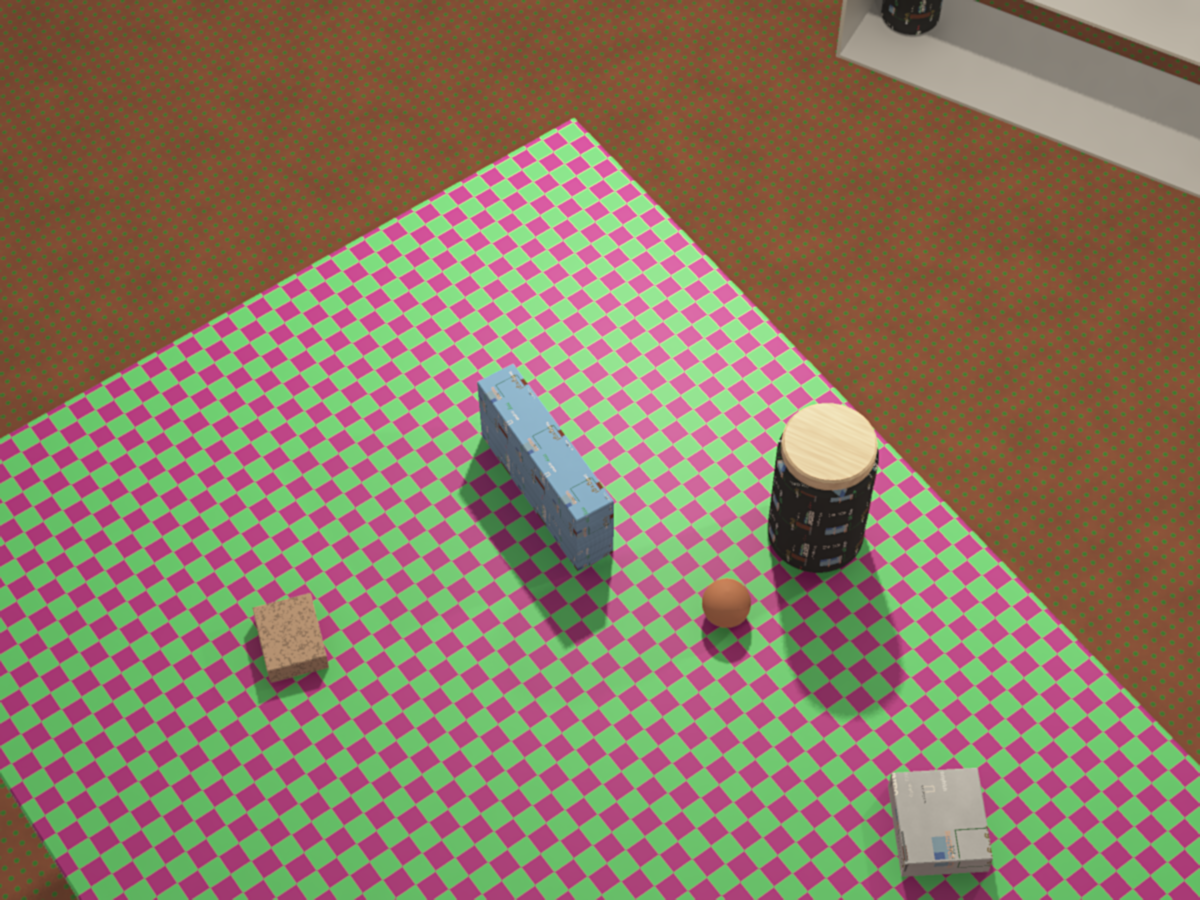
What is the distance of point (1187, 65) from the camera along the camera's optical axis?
3.174 m

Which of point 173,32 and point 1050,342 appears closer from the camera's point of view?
point 1050,342

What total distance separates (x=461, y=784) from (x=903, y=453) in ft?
3.795

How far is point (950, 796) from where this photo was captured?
177.4 cm

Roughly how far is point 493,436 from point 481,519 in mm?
76

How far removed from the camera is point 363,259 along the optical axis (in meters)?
2.108

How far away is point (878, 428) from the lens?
9.296ft

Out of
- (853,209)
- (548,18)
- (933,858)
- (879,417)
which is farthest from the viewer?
(548,18)

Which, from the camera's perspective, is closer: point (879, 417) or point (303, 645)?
point (303, 645)

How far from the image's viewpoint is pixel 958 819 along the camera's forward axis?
1763 millimetres

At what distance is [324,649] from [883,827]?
49.4 cm

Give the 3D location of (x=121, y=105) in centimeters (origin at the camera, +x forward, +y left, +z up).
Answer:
(313.8, 69.2, 49.8)

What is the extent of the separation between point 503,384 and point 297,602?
26.3 cm

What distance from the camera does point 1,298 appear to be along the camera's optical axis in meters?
2.951

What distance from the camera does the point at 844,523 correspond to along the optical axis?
72.65 inches

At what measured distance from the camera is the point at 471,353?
2.048m

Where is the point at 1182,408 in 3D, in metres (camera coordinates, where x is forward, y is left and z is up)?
(2.849, -0.765, 0.054)

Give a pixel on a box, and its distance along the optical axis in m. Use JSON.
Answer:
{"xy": [940, 822], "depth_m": 1.762}
